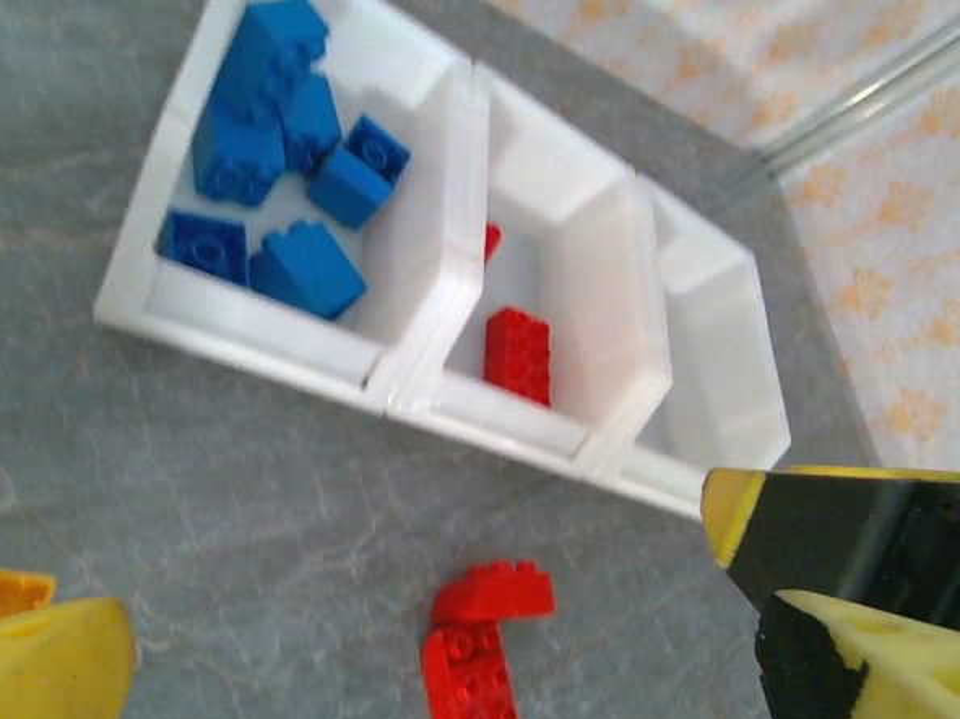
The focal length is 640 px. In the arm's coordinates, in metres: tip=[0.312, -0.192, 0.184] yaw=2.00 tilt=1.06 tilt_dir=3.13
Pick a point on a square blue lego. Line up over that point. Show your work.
Square blue lego: pixel (301, 268)
Where the gripper would land: (148, 670)
Error right in the image ≈ 0.025 m
Error up in the image ≈ 0.157 m
Image right, in the arm's axes = (cos(yaw), sin(yaw)) = (cos(2.00), sin(2.00)) = (-0.416, 0.909)
Image up, in the arm's axes = (-sin(yaw), cos(yaw)) = (-0.909, -0.416)
Move = error right * image right + error up * image up = 0.025 * (-0.416, 0.909) + 0.157 * (-0.909, -0.416) = (-0.153, -0.043) m
New position = tip + move = (0.312, -0.192) + (-0.153, -0.043) = (0.159, -0.235) m
Distance to move = sqrt((-0.153)^2 + (-0.043)^2) = 0.159 m
Lined up already (within 0.02 m)? 0.159 >= 0.02, so no
